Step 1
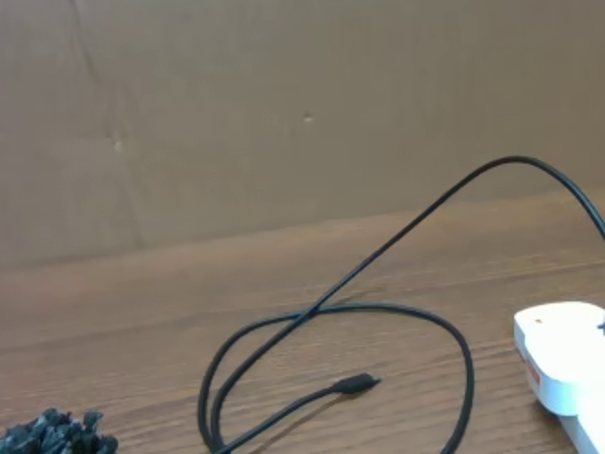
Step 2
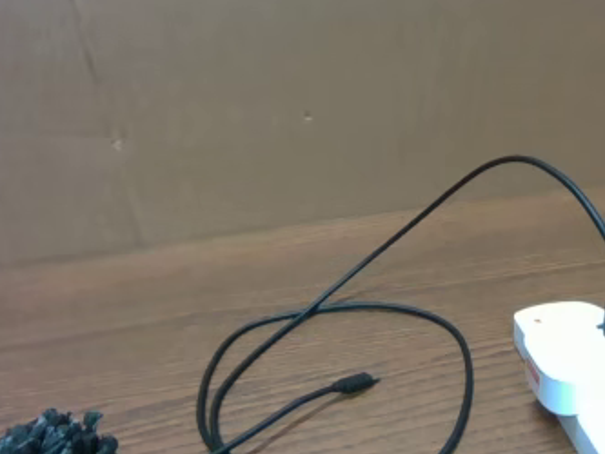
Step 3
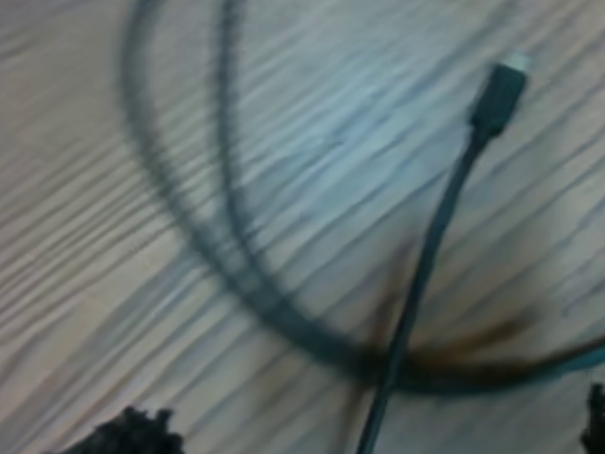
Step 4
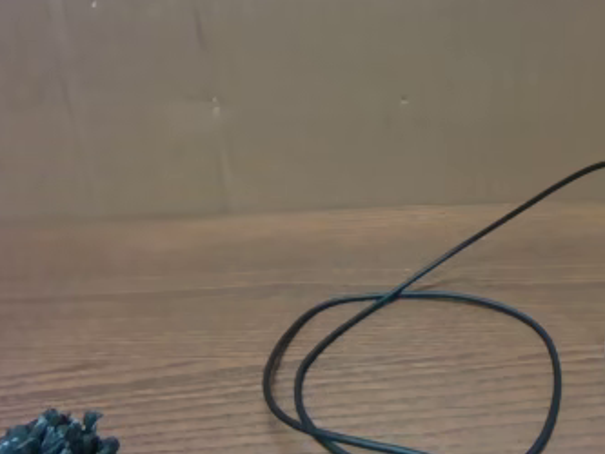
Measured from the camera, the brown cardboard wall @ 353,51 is 57.4 cm away.
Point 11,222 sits 70.5 cm from the camera.
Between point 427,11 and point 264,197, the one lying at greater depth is point 264,197.
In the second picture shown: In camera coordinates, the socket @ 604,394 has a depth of 28.7 cm.
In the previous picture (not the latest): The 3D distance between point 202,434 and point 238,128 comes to 10.1 cm.
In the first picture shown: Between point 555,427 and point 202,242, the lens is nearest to point 555,427.
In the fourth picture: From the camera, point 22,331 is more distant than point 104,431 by 11.8 cm.
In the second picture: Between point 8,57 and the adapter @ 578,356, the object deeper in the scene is point 8,57.
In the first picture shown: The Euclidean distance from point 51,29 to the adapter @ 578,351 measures 53.1 cm.
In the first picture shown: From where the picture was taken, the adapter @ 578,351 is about 29.5 cm away.
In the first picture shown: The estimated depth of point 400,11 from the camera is 55.8 cm.
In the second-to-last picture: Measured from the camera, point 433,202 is 18.5 cm away.
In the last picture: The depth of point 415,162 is 60.9 cm.
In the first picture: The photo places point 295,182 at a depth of 62.8 cm.
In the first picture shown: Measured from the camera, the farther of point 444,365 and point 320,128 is point 320,128.
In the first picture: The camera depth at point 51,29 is 57.8 cm.
